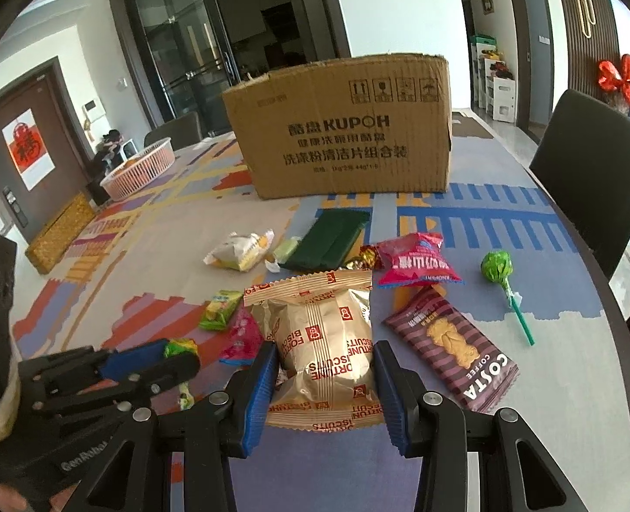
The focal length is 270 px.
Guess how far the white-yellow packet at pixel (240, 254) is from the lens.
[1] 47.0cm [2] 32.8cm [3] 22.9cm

3

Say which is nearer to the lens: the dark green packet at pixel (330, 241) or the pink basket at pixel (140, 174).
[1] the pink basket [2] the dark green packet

2

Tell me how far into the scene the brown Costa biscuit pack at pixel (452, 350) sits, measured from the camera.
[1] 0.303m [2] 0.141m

2

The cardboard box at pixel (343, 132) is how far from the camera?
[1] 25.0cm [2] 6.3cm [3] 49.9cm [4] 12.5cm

1

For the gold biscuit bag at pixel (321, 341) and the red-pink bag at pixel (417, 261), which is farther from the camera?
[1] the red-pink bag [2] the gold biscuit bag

1

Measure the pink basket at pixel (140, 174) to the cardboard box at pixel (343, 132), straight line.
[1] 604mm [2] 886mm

1

